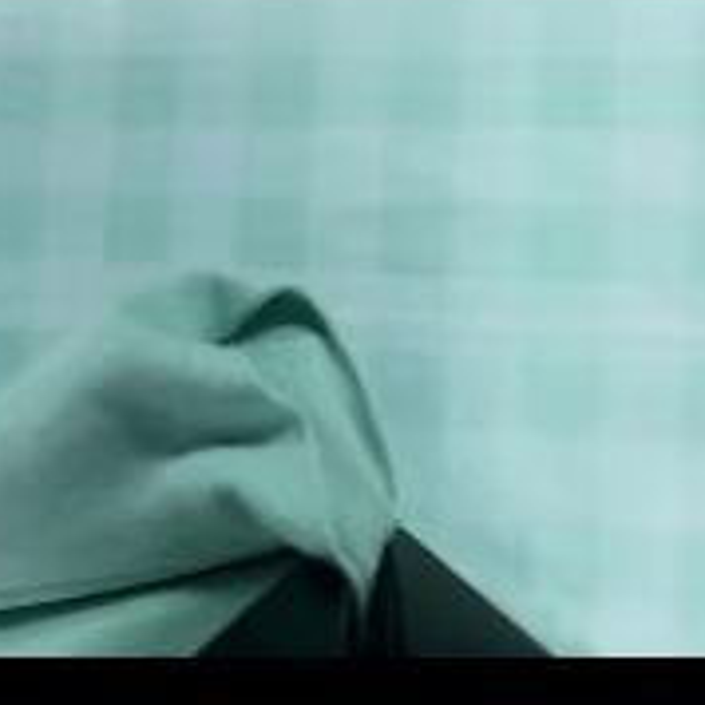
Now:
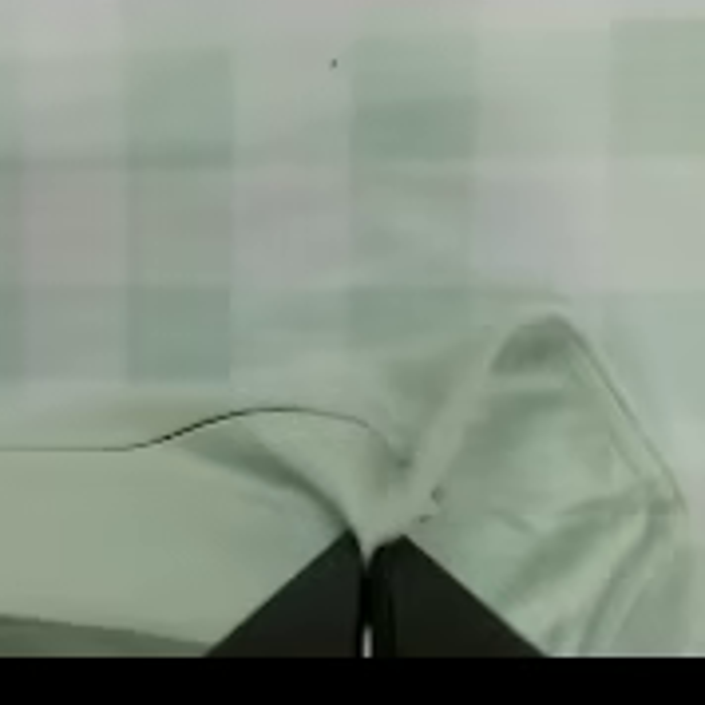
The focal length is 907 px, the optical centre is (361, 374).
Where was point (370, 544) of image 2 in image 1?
on the gripper
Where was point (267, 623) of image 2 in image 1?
on the gripper
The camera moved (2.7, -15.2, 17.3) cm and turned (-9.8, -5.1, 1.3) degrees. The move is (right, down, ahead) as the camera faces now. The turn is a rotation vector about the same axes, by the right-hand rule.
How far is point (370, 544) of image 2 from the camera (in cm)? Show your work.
Same point in image 1: it moves with the camera, so can't triangulate
Depth ≈ 18.4 cm
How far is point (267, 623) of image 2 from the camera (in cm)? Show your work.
Same point in image 1: it moves with the camera, so can't triangulate
Depth ≈ 14.2 cm
